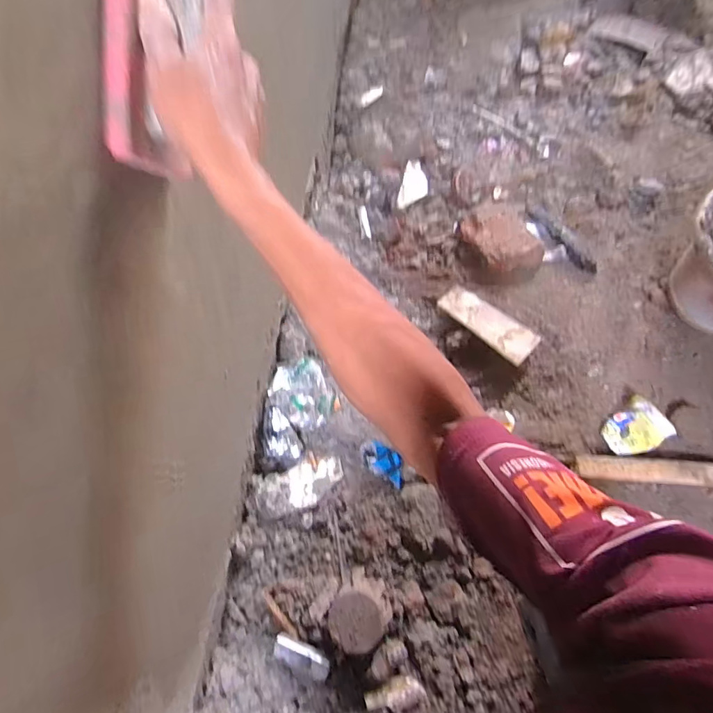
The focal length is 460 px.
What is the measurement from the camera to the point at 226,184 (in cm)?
30.1

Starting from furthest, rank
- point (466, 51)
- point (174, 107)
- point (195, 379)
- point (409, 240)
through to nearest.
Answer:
1. point (466, 51)
2. point (409, 240)
3. point (195, 379)
4. point (174, 107)

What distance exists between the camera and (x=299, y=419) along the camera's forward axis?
80.6 centimetres

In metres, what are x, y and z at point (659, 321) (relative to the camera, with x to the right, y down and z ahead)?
(0.567, -0.066, 0.869)

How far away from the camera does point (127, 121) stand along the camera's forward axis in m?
0.311

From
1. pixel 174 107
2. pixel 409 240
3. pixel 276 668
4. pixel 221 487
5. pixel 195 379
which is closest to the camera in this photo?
pixel 174 107

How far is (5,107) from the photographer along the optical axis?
0.238 m

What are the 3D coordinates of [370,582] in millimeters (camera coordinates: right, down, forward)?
(21, 353, 724)

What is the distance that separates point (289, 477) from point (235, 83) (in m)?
0.629

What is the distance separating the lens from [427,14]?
125.4 cm

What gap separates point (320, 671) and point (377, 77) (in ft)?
4.143

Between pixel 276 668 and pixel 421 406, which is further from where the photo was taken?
pixel 276 668

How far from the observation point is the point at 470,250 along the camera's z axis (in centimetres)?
91.3

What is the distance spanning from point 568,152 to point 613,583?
3.448ft

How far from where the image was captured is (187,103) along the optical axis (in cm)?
29.6

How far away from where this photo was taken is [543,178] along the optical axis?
100.7 centimetres

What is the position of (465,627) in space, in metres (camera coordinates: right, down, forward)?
(0.162, 0.401, 0.685)

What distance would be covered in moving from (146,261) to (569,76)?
121.2 centimetres

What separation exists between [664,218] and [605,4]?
0.702 m

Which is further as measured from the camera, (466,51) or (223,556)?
(466,51)

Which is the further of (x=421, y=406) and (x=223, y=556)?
(x=223, y=556)

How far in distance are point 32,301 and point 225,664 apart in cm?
65.4

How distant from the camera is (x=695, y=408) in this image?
78.5 centimetres
